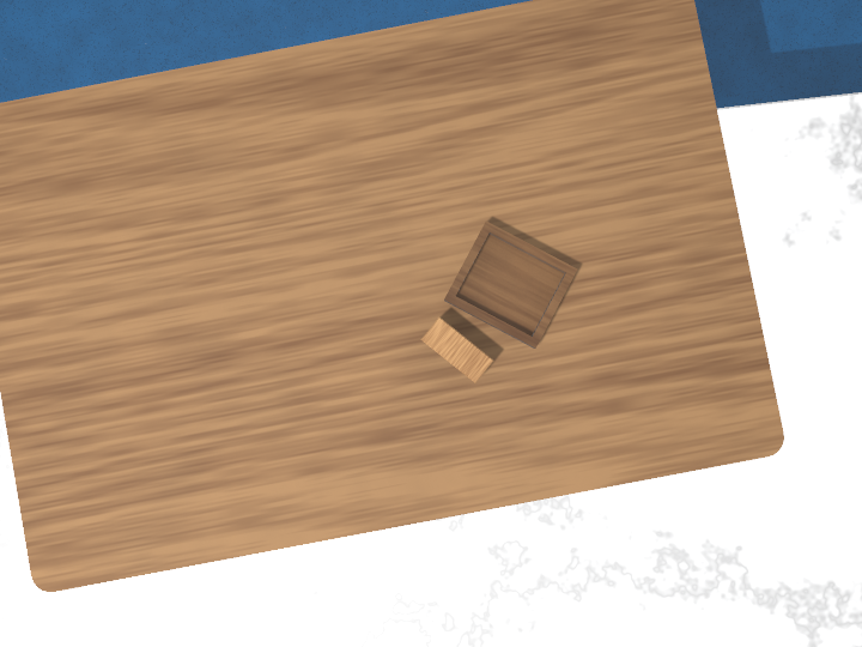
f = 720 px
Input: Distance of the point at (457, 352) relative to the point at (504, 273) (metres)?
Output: 0.074m.
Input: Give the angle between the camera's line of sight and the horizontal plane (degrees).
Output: 88 deg.
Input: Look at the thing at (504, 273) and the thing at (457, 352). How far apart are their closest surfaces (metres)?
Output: 0.014m.
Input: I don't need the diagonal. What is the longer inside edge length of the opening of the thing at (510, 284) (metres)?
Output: 0.067m.
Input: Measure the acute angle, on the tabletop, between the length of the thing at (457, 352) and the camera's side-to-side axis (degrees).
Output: 39 deg.
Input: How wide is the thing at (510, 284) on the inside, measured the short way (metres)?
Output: 0.056m.
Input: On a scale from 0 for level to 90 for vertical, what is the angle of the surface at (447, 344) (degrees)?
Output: 0 deg.
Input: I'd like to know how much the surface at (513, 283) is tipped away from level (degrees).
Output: 0 deg.
